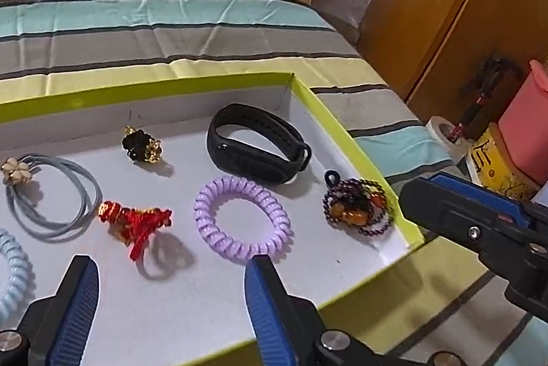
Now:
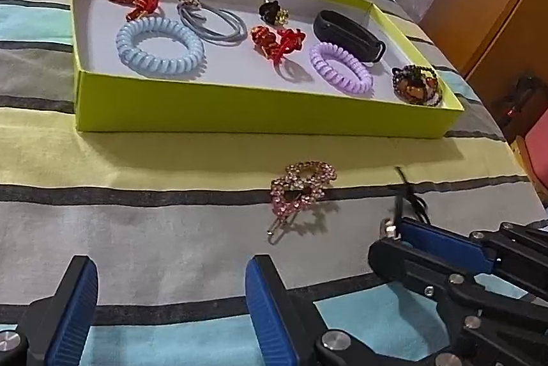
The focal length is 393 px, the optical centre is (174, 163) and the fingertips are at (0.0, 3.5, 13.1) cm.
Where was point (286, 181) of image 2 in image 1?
out of view
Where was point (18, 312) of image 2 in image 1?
out of view
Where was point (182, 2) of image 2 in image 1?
[8, 176]
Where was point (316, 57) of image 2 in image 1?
[201, 217]
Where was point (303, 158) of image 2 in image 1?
out of view
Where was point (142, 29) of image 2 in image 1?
out of view
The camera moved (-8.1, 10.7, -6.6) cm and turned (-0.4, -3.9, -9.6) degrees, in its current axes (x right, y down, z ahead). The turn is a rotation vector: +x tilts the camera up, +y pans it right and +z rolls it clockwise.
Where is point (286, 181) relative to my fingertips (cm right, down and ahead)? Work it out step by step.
Match in image 1: out of view, so can't triangulate
Estimated depth ≈ 19.2 cm
Right of the camera = (x − centre x) × depth ÷ focal length = (286 − 174) × 19.2 ÷ 393 = 5.5 cm
Down from the camera = (y − centre y) × depth ÷ focal length = (181 − 163) × 19.2 ÷ 393 = 0.9 cm
Offset = (right, down, depth) − fingertips = (5.5, 0.9, 19.2) − (0.0, 3.5, 13.1) = (5.5, -2.6, 6.1) cm
Between the fingers? no
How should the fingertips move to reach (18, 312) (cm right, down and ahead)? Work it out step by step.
Match in image 1: out of view, so can't triangulate
Estimated depth ≈ 12.4 cm
Right of the camera ≈ -5.5 cm
Down from the camera ≈ 5.3 cm
Offset = (right, down, depth) − fingertips = (-5.5, 5.3, 12.4) − (0.0, 3.5, 13.1) = (-5.5, 1.8, -0.7) cm
Between the fingers? no
